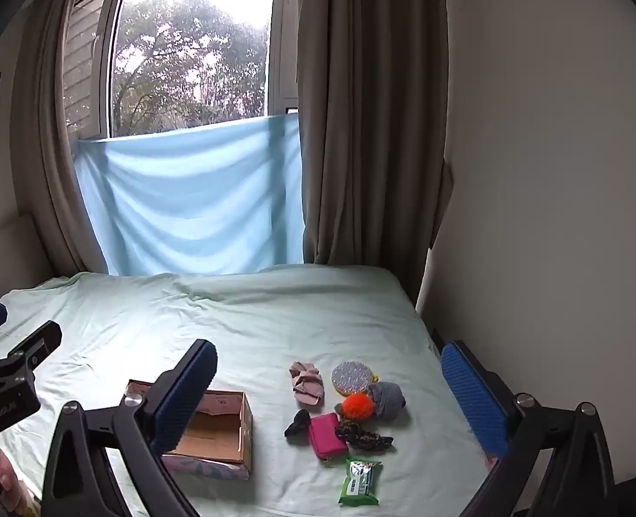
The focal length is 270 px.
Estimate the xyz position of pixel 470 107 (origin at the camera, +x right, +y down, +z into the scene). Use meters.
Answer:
(0.499, -0.510, 0.678)

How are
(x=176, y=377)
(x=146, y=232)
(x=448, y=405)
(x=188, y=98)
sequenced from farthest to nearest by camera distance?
(x=146, y=232), (x=188, y=98), (x=448, y=405), (x=176, y=377)

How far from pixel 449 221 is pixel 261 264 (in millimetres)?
866

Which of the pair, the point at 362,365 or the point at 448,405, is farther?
the point at 362,365

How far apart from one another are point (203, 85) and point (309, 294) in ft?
3.48

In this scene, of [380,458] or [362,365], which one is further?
[362,365]

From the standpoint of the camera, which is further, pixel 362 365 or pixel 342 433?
pixel 362 365

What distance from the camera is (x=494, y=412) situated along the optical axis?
0.219 feet

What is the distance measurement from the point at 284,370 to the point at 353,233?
59.0 centimetres

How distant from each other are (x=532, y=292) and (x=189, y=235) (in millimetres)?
1336

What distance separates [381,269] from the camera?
1.05 metres

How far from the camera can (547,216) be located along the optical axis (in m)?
0.45

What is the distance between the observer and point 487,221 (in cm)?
68.4

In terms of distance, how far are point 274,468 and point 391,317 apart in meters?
0.57

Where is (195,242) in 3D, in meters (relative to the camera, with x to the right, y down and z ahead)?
(-0.588, -0.077, 1.187)

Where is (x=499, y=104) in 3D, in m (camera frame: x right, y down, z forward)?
(0.513, -0.449, 0.539)

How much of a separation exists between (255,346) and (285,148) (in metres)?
0.78

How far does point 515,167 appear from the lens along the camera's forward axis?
0.54 metres

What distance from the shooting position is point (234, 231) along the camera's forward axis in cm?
119.3

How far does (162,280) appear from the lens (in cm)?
97.1

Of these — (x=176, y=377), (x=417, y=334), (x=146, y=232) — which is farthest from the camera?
(x=146, y=232)

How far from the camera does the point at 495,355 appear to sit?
62.4cm

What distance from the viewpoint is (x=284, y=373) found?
2.136ft
